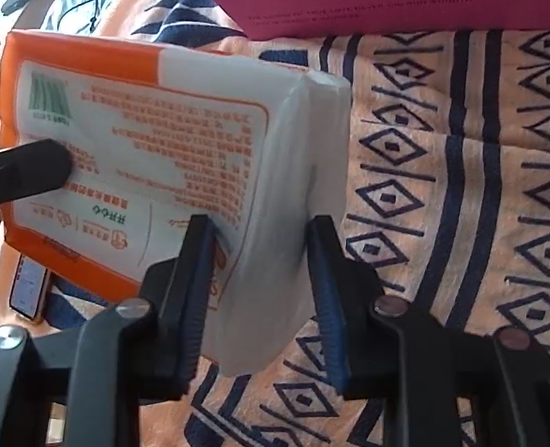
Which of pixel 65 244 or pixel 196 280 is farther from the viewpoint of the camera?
pixel 65 244

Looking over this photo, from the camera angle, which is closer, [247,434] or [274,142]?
[274,142]

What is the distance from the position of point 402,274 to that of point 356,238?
36 mm

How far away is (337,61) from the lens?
27.2cm

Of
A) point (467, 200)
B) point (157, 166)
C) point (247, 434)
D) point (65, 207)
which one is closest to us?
point (157, 166)

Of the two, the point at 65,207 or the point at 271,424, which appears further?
the point at 271,424

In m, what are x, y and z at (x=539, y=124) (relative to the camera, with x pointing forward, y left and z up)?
(0.200, -0.151, 0.047)

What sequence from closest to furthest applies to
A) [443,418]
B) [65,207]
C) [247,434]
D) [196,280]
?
[443,418]
[196,280]
[65,207]
[247,434]

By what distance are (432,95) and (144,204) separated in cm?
17.8

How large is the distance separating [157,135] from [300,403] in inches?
7.33

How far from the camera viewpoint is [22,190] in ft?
0.438

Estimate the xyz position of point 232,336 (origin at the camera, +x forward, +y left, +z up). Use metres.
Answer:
(0.124, 0.012, -0.035)

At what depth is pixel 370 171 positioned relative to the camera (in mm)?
256

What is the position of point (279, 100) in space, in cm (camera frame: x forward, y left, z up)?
(10.3, -0.1, 3.1)

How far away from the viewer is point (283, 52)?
1.004ft

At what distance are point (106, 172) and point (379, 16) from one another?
0.698 ft

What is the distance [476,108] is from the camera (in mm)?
223

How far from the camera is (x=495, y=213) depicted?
0.209 meters

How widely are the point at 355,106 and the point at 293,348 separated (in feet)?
0.533

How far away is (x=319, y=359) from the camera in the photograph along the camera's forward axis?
24.0cm

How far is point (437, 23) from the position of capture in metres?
0.241

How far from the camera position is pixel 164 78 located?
0.111 metres

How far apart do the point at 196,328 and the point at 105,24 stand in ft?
1.778
